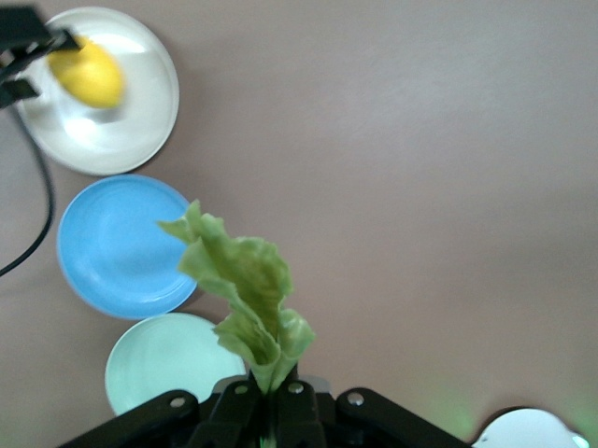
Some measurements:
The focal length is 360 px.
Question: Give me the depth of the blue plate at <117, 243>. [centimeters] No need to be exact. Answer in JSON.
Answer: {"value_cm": 49}

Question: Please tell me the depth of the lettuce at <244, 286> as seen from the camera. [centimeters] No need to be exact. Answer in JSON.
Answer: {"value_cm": 13}

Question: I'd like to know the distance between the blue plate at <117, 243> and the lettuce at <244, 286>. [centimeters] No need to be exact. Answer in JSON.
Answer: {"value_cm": 43}

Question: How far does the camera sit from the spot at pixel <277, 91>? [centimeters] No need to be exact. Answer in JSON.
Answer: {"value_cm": 47}

